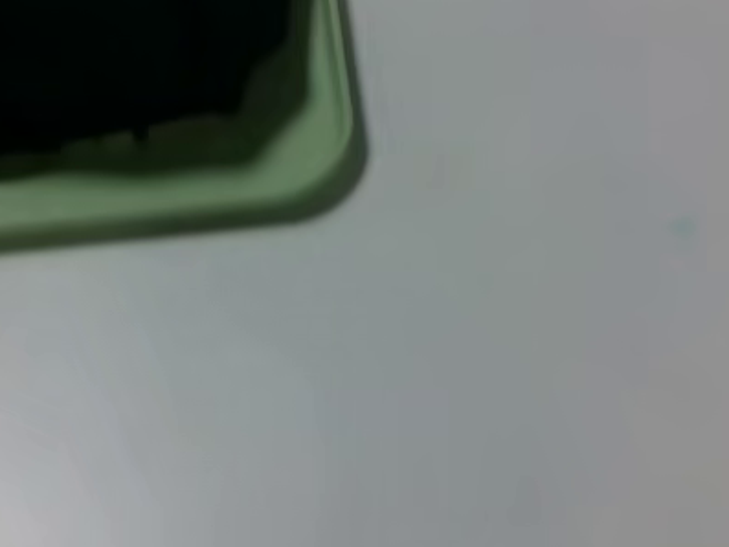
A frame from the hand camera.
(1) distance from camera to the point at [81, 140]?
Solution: 41.9 centimeters
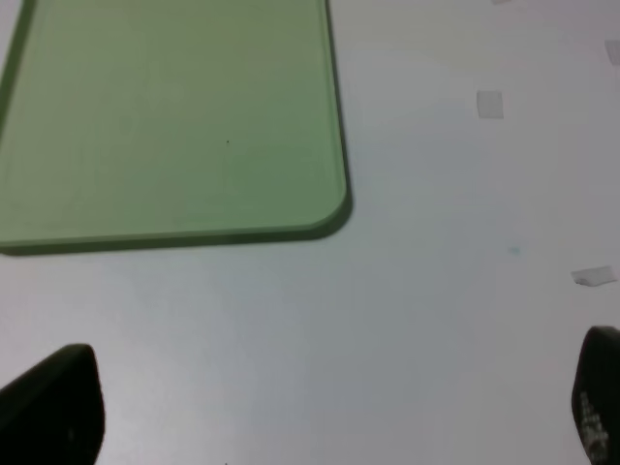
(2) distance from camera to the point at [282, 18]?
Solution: 53.2 centimeters
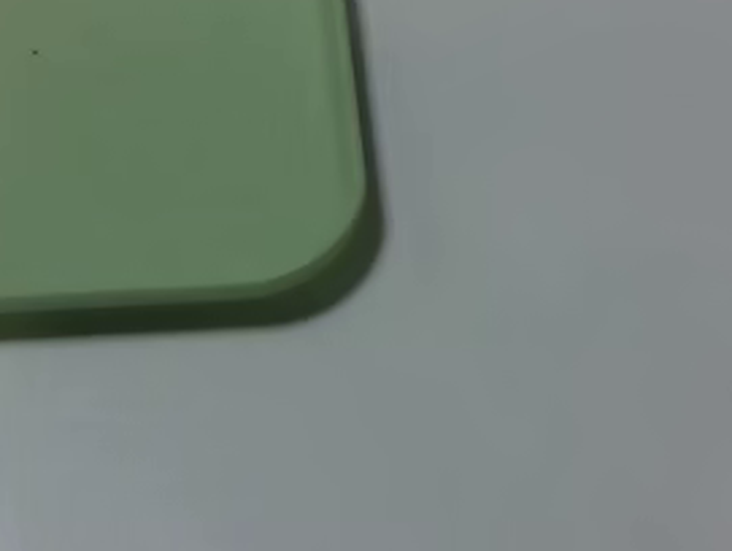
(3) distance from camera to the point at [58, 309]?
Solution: 41.0 centimeters
